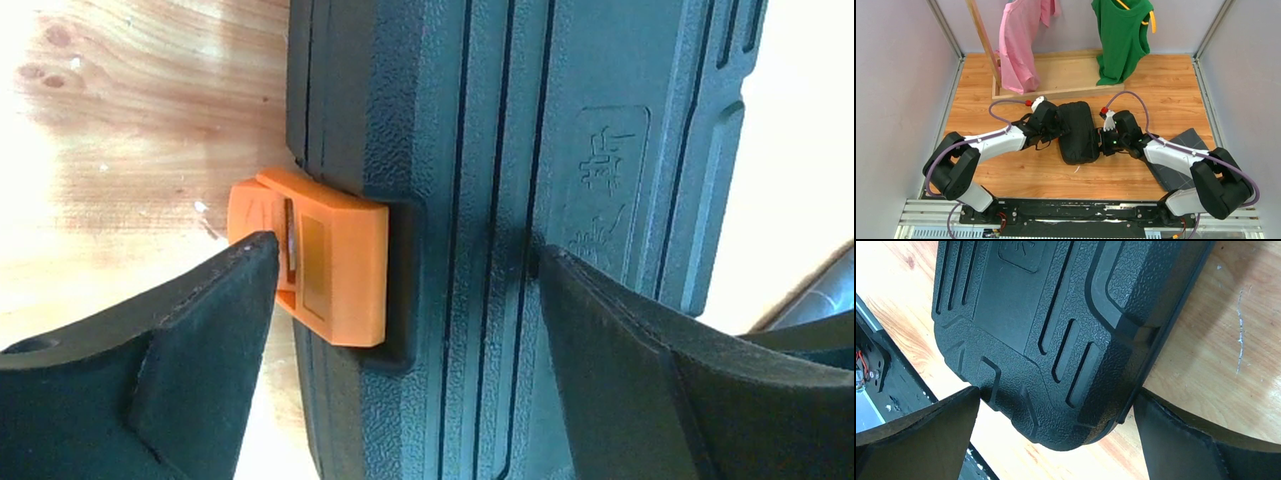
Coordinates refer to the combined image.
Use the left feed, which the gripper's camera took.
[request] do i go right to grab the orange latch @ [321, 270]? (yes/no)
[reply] No.
